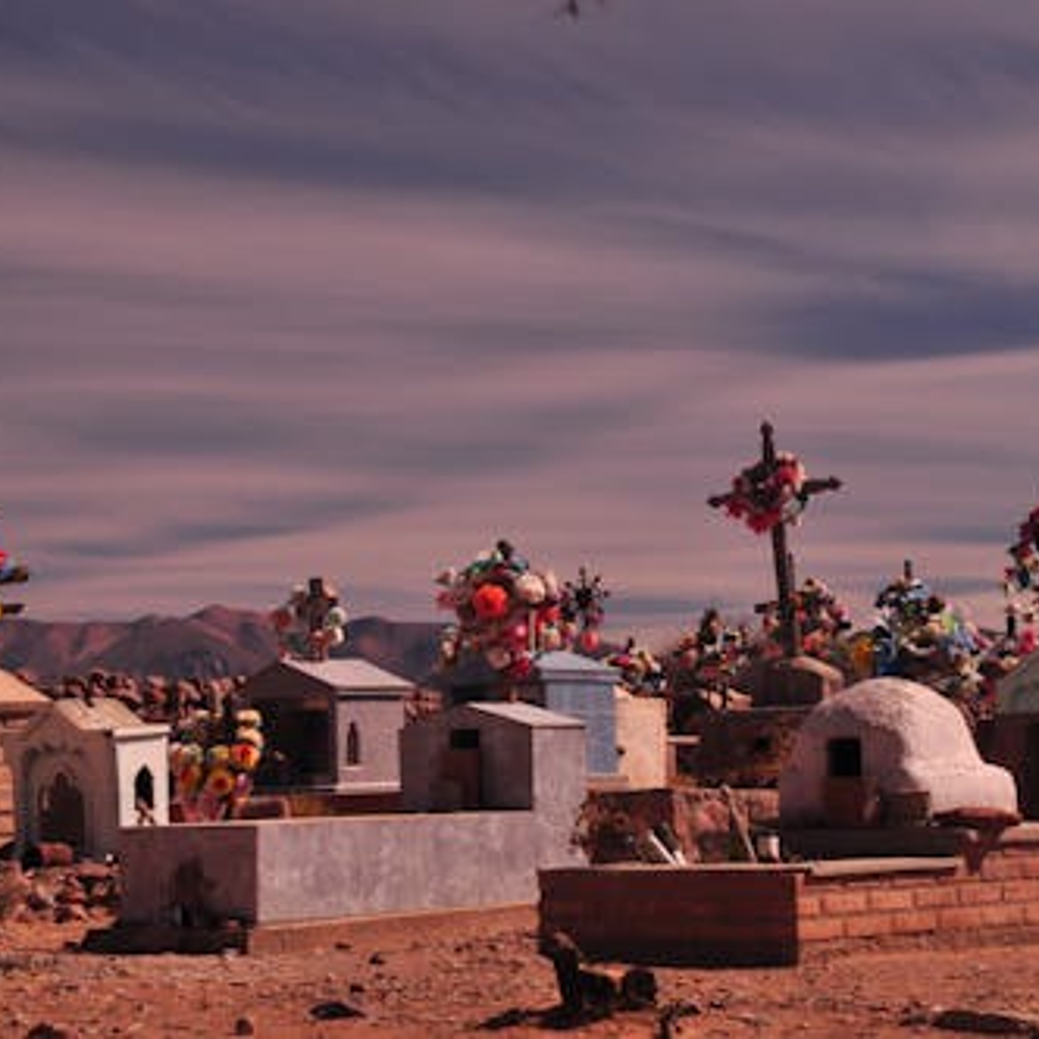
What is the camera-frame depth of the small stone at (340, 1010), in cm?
1472.3
